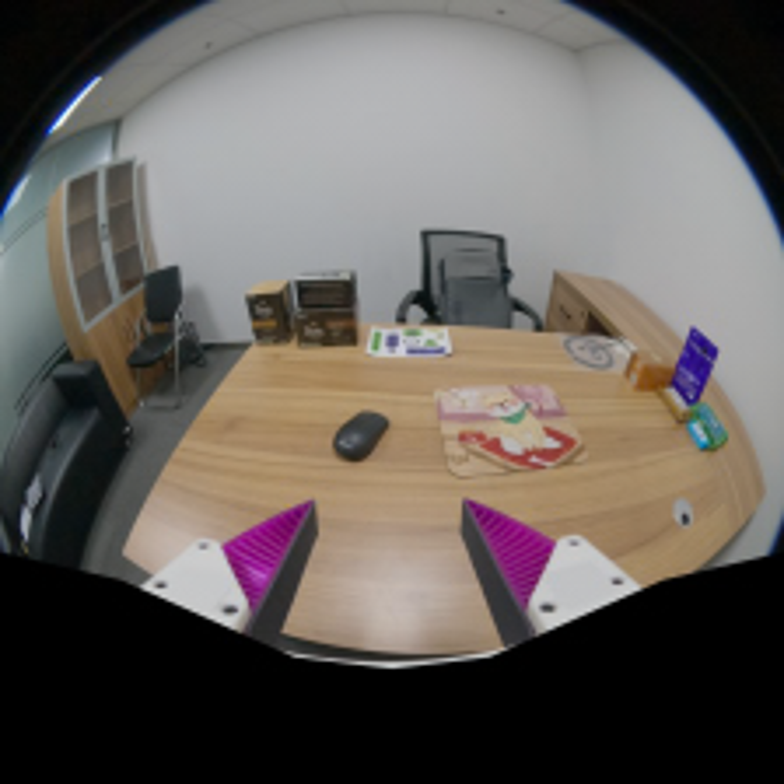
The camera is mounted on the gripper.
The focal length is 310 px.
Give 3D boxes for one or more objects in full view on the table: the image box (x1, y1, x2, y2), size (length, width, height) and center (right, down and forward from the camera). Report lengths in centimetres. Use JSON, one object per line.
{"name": "black computer mouse", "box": [332, 410, 388, 462], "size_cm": [9.7, 5.7, 2.9], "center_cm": [-4.9, 7.0, 48.4]}

